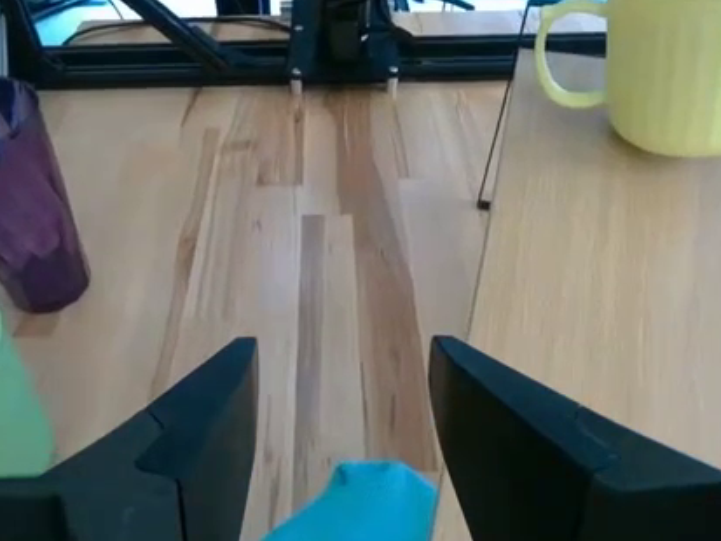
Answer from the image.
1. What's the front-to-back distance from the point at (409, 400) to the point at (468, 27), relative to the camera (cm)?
35.1 cm.
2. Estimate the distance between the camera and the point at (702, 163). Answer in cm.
31.5 cm.
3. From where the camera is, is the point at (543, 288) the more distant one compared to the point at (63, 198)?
No.
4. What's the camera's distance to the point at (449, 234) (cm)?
48.7 cm.
